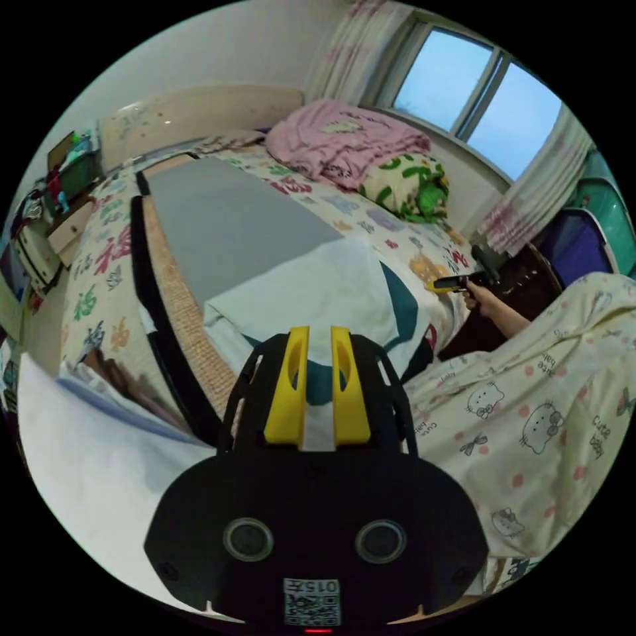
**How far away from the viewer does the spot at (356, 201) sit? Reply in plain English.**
Somewhere near 98.1 centimeters.

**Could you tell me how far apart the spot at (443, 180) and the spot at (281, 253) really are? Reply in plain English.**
Straight line: 163.5 centimeters.

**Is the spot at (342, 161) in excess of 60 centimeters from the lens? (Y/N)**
Y.

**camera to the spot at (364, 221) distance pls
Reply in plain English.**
About 86.1 centimeters from the camera.

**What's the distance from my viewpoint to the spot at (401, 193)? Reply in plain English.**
90.9 centimeters.

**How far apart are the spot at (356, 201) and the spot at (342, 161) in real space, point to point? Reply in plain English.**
My estimate is 33.3 centimeters.

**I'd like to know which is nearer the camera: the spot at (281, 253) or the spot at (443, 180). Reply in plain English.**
The spot at (281, 253) is closer to the camera.

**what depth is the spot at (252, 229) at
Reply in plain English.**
61.6 centimeters.

